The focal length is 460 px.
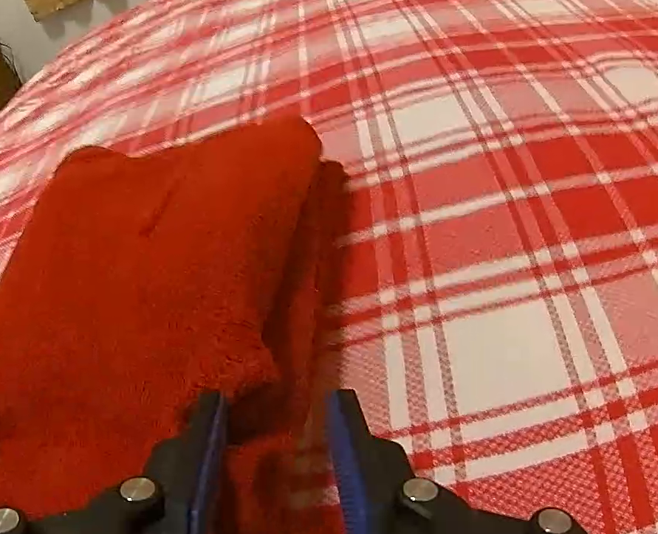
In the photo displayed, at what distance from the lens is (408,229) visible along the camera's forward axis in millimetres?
222

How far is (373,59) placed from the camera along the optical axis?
0.35m

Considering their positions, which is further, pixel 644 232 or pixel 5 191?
pixel 5 191

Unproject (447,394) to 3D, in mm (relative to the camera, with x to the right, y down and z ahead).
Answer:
(45, 47, 161)

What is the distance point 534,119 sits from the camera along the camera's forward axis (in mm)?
251

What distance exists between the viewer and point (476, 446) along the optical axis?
14.5 centimetres

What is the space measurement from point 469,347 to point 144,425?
0.13m

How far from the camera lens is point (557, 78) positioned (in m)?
0.27

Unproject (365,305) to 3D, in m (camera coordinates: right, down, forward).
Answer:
(0.016, 0.017, 0.198)

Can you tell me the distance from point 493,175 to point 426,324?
0.326 feet

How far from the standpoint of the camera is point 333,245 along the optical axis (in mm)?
226

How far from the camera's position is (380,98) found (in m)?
0.31

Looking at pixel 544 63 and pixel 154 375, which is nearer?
pixel 154 375

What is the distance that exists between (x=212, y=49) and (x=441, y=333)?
18.87 inches

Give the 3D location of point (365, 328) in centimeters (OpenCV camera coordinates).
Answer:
(1.5, 2.6, 19.0)

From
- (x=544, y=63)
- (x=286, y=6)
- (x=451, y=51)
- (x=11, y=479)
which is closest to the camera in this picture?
(x=11, y=479)

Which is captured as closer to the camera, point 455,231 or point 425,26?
point 455,231

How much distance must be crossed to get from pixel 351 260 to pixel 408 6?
35.6cm

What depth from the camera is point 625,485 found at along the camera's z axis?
0.12 m

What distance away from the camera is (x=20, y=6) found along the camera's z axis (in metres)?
1.59

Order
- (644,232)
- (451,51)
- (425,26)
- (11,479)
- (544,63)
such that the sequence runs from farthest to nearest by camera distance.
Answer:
(425,26)
(451,51)
(544,63)
(644,232)
(11,479)

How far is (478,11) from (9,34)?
7.853ft

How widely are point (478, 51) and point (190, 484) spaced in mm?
358
